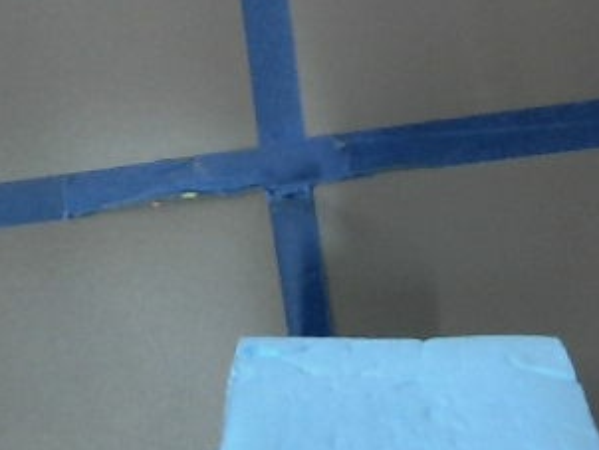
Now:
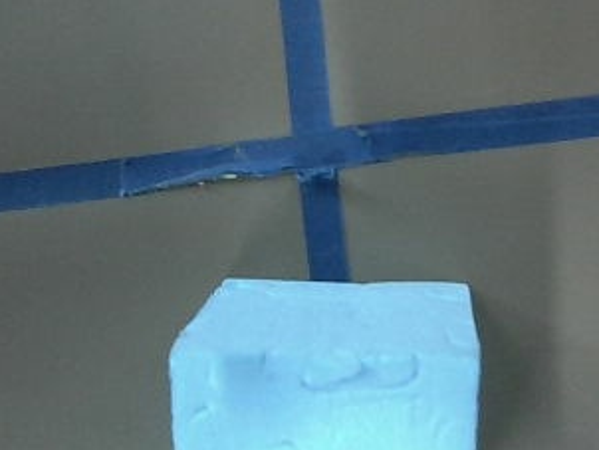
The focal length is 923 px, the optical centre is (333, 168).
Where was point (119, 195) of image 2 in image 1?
[63, 217]
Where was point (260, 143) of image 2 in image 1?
[223, 157]
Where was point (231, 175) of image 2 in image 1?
[189, 194]
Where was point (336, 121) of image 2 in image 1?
[309, 131]
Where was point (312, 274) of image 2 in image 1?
[285, 305]
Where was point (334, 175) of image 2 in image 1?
[308, 193]
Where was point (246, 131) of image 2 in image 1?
[207, 143]
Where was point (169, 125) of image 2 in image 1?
[118, 137]
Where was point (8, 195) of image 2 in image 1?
out of view
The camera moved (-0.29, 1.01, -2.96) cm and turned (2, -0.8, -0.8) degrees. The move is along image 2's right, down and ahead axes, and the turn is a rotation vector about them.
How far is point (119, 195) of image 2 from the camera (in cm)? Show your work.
Same point in image 1: (63, 217)
Lens distortion: small
Without the rotation = (63, 217) rotated by (-2, 0.8, 0.8) degrees = (75, 245)
Disparity in y = 245 - 195 = 50 px
Pixels from centre = 245 - 168 = 77 px
Depth = (focal length * move down - pixels from centre * move ahead) / disparity = (923 * 1.01 - 77 * (-2.96)) / 50 = (932.23 - (-227.92)) / 50 = 1160.15 / 50 = 23.2 cm
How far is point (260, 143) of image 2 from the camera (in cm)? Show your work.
Same point in image 1: (223, 157)
Lens distortion: small
Without the rotation = (223, 157) rotated by (-2, 0.8, 0.8) degrees = (236, 188)
Disparity in y = 188 - 143 = 45 px
Pixels from centre = 188 - 168 = 20 px
Depth = (focal length * move down - pixels from centre * move ahead) / disparity = (923 * 1.01 - 20 * (-2.96)) / 45 = (932.23 - (-59.2)) / 45 = 991.43 / 45 = 22.0 cm
